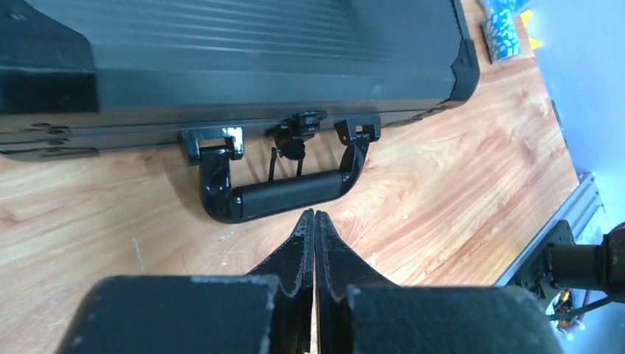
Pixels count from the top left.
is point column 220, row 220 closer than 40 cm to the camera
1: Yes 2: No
1: Yes

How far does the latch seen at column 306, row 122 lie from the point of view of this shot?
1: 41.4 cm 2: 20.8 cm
2: 20.8 cm

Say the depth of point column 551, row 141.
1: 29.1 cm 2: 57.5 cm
2: 57.5 cm

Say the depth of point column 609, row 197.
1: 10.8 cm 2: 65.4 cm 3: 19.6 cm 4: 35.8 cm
2: 65.4 cm

